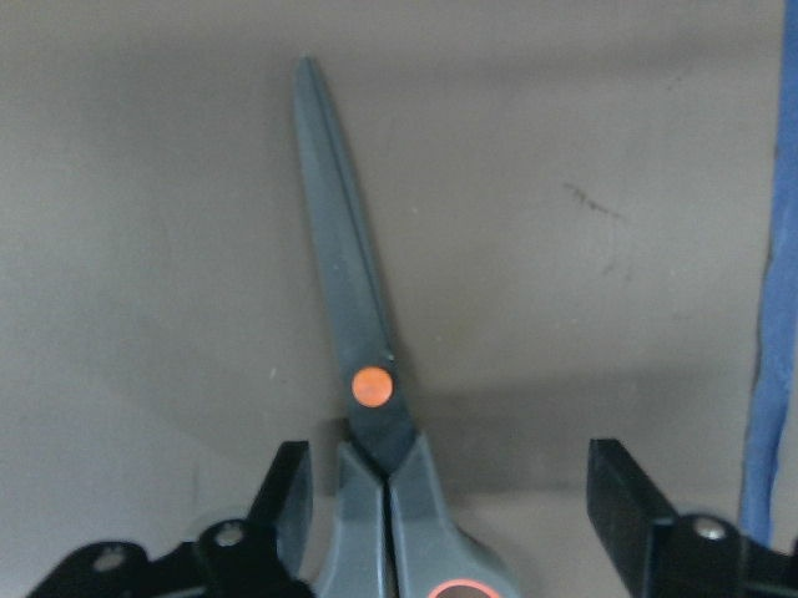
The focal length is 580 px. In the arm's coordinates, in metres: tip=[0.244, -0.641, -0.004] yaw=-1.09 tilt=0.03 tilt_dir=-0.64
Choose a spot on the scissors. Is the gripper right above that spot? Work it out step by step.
Scissors: at (400, 545)
Going straight down, the gripper lands at: (447, 507)
Gap right in the picture ≈ -0.014 m
Gap up in the picture ≈ -0.001 m
Picture right, in the arm's axes = (cos(yaw), sin(yaw)) = (cos(-1.09), sin(-1.09)) = (0.462, -0.887)
Picture up, in the arm's axes = (-sin(yaw), cos(yaw)) = (0.887, 0.462)
Move = gap right · picture right + gap up · picture up = -0.014 · (0.462, -0.887) + (-0.001) · (0.887, 0.462) = (-0.007, 0.012) m
Goal = tip + move = (0.244, -0.641) + (-0.007, 0.012) = (0.237, -0.629) m
Length of the move = √((-0.007)² + 0.012²) = 0.014 m
Lined up (within 0.02 m)? 0.014 < 0.02, so yes
